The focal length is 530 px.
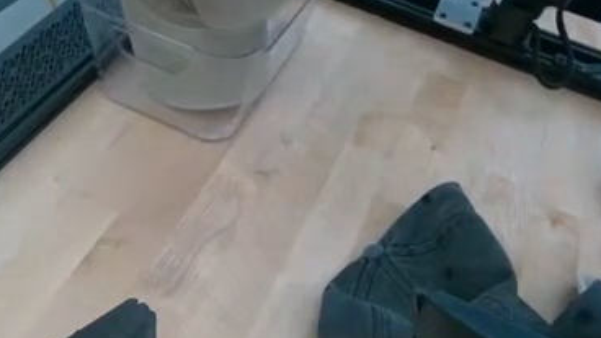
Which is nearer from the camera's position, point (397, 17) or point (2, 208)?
point (2, 208)

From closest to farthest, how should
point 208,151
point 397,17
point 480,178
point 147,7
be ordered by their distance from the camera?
point 147,7
point 208,151
point 480,178
point 397,17

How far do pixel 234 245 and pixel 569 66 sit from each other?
47.4cm

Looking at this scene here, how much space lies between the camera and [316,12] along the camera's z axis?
0.68 m

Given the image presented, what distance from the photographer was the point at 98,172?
1.480 feet

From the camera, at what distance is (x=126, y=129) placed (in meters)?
0.49

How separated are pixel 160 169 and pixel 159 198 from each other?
0.110 ft

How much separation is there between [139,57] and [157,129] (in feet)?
0.23

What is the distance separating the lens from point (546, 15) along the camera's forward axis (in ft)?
2.49

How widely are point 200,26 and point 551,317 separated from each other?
0.38 meters

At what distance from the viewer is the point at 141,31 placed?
0.45 meters

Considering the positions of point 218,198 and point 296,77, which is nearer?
point 218,198

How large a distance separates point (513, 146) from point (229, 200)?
1.040 feet

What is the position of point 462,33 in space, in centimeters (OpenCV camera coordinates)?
(19.3, -16.2, 68.6)

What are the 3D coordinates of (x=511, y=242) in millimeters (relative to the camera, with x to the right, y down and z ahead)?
(190, 68, 504)

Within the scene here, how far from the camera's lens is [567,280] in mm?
489

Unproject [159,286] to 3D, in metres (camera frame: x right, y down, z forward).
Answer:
(-0.110, 0.091, 0.394)

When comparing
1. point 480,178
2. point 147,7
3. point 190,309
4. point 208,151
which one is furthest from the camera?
point 480,178

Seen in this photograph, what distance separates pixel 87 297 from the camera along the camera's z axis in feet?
1.23

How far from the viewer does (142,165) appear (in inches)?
18.36

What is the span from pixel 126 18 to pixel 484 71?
1.410 ft

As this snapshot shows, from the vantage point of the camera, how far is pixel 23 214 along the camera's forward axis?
0.41 meters

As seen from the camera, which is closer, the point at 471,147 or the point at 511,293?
the point at 511,293
